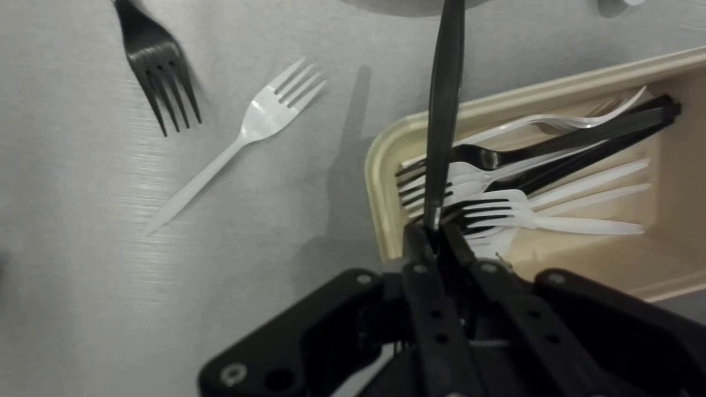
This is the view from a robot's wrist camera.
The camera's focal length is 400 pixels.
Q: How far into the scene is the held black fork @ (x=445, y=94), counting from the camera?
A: The distance between the lens and the held black fork @ (x=445, y=94) is 15.7 centimetres.
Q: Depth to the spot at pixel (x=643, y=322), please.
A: The spot at pixel (x=643, y=322) appears at a camera distance of 10.0 centimetres.
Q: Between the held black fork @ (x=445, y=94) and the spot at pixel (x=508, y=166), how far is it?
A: The vector from the spot at pixel (x=508, y=166) to the held black fork @ (x=445, y=94) has a length of 10.8 centimetres.
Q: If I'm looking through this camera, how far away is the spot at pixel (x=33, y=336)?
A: Measured from the camera, the spot at pixel (x=33, y=336) is 26.8 centimetres away.
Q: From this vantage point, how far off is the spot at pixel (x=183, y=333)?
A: The spot at pixel (x=183, y=333) has a depth from the camera of 28.0 centimetres.
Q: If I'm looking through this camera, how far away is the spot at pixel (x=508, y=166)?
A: The image puts the spot at pixel (x=508, y=166) at a depth of 24.6 centimetres.
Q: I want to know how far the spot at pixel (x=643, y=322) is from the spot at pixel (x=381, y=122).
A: The real-world distance between the spot at pixel (x=643, y=322) and the spot at pixel (x=381, y=122) is approximately 17.4 centimetres.
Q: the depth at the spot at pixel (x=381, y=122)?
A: The distance from the camera to the spot at pixel (x=381, y=122) comes out to 24.6 centimetres.
